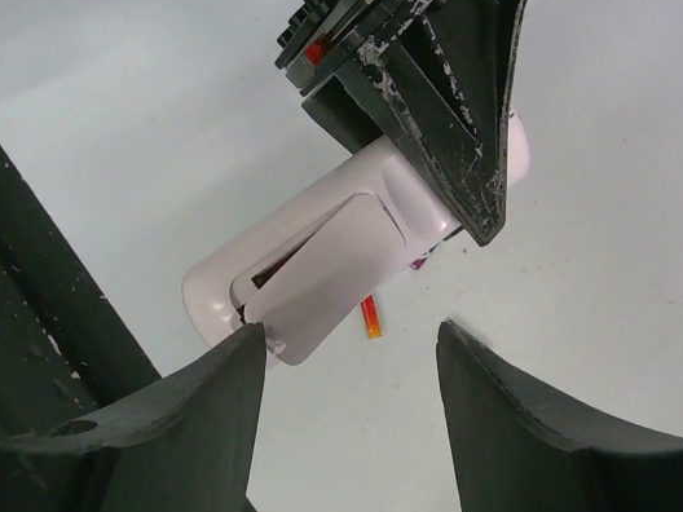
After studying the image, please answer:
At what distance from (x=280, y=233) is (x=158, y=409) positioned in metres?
0.09

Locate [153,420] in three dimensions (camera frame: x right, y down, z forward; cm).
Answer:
(-2.9, 2.6, 7.8)

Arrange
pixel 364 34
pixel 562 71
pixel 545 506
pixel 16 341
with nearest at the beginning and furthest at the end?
pixel 545 506, pixel 364 34, pixel 16 341, pixel 562 71

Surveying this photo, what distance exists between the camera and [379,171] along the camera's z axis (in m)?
0.17

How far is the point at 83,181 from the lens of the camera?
14.35 inches

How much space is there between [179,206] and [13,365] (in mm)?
150

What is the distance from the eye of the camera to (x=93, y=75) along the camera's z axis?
383 millimetres

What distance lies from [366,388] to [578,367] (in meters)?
0.19

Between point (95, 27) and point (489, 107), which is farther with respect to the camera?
point (95, 27)

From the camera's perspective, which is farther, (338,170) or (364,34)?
(338,170)

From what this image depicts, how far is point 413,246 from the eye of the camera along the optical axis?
17.8 centimetres

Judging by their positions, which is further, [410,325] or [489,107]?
[410,325]

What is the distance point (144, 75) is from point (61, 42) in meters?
0.06

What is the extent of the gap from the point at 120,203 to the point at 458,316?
0.885ft

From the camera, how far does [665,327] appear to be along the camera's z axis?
450 millimetres

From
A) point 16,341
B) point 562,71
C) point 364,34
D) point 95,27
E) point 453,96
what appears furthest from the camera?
point 562,71

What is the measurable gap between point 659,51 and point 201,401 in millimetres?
610

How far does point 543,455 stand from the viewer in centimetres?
6.5

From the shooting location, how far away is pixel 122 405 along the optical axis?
8.7cm

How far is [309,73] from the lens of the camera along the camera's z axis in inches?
7.05

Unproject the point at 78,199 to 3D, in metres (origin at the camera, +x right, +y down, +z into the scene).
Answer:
(-0.185, -0.039, 0.361)

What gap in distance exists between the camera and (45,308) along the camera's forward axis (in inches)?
13.48

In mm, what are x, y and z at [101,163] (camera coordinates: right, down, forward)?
(-173, -66, 370)
